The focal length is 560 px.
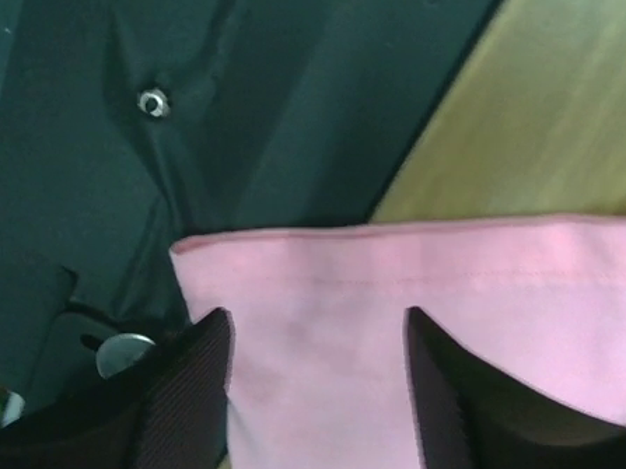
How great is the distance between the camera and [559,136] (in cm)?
16.2

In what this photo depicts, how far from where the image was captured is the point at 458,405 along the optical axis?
0.087 meters

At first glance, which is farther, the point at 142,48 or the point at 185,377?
the point at 142,48

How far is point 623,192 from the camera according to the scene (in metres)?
0.165

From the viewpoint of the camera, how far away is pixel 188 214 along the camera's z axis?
0.187 m

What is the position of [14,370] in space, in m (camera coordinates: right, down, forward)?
(-0.118, 0.054, 0.221)

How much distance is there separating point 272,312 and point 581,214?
0.107 meters

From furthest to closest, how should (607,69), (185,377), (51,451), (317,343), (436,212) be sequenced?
(317,343), (436,212), (607,69), (185,377), (51,451)

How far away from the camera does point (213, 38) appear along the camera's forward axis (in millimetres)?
163

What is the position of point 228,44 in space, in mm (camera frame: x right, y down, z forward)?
(-24, -56, 164)

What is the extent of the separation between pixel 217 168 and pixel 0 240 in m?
0.085

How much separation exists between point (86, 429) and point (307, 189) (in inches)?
4.58

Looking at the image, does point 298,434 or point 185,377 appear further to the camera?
point 298,434

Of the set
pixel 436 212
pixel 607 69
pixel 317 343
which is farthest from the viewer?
pixel 317 343

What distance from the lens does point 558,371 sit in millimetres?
190

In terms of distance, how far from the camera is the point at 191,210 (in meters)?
0.186

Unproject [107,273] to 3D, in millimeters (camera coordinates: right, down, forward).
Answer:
(-73, 14, 199)

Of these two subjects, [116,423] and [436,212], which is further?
[436,212]

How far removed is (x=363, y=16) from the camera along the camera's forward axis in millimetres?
157

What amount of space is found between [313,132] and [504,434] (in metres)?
0.122

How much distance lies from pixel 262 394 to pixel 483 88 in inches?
5.30

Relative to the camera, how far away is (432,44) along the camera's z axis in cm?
15.8
